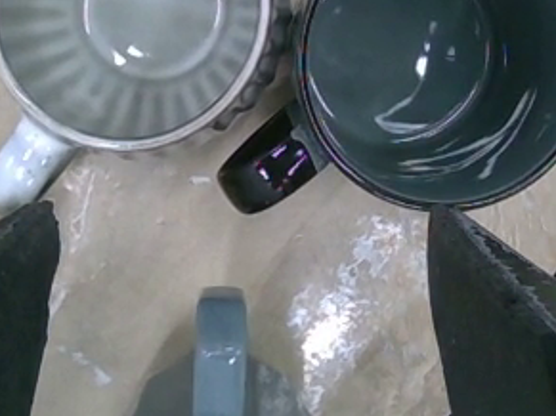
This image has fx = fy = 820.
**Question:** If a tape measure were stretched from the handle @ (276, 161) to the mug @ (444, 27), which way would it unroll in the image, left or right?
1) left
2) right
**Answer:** 2) right

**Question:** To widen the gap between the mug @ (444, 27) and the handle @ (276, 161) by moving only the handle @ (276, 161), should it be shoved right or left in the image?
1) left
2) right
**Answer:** 1) left

